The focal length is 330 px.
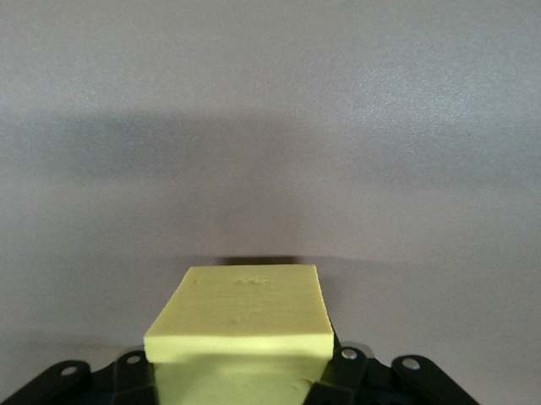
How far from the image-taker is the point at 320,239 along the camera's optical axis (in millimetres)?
172

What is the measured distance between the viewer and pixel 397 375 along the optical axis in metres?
0.101

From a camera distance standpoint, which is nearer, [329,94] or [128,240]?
[329,94]

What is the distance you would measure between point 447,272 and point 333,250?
0.063 metres

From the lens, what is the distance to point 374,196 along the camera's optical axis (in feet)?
0.543

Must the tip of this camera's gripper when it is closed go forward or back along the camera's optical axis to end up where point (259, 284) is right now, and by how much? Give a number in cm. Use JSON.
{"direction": "back", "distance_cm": 2.8}

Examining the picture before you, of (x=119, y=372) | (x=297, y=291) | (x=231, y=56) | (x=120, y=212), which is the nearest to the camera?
(x=119, y=372)

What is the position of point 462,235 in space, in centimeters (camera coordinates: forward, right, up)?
(16.9, 9.9, -1.7)

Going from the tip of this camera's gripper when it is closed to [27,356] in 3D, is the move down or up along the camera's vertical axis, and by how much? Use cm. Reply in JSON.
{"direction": "down", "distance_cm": 3.2}

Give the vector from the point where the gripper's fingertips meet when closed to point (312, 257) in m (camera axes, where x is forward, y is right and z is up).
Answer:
(0.011, 0.032, 0.031)

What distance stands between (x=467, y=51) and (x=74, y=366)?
0.201m

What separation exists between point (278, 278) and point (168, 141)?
8.7cm

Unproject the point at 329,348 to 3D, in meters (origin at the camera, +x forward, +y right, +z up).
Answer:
(0.103, 0.018, -0.046)

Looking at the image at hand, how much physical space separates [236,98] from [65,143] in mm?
91

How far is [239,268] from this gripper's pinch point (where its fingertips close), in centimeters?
3.2

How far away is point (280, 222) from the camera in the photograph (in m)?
0.171

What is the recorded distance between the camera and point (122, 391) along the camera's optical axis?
0.296ft

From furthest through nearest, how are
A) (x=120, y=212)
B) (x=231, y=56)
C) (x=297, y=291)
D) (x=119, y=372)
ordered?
(x=120, y=212), (x=231, y=56), (x=297, y=291), (x=119, y=372)

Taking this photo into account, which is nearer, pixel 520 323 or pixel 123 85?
pixel 123 85

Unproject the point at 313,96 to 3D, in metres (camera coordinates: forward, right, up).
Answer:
(0.155, 0.019, 0.051)

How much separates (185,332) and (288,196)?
86mm

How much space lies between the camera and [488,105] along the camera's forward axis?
6.02 inches

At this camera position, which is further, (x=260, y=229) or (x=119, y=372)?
(x=260, y=229)

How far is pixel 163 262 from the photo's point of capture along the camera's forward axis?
0.179m

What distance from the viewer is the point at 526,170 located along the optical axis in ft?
0.523

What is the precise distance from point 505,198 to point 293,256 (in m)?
0.111

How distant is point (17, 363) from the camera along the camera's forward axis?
195 mm
